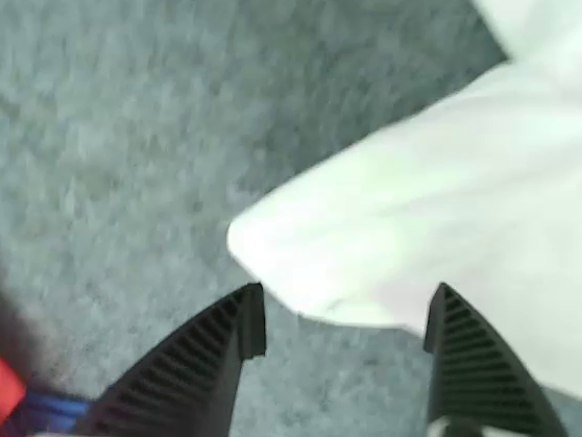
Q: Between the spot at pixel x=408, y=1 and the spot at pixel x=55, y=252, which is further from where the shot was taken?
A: the spot at pixel x=55, y=252
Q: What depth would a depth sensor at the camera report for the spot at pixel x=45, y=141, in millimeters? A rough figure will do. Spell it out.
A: one hundred eighty-five millimetres
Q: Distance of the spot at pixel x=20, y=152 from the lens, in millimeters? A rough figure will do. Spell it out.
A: one hundred eighty-six millimetres
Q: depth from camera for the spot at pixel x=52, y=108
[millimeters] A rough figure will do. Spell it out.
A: one hundred eighty-one millimetres
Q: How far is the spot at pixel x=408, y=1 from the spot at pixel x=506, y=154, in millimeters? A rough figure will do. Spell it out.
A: sixty-five millimetres
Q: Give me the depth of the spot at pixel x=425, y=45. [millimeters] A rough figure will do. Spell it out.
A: one hundred seventy-one millimetres
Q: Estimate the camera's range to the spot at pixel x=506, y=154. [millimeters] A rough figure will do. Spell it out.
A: one hundred seventy-three millimetres
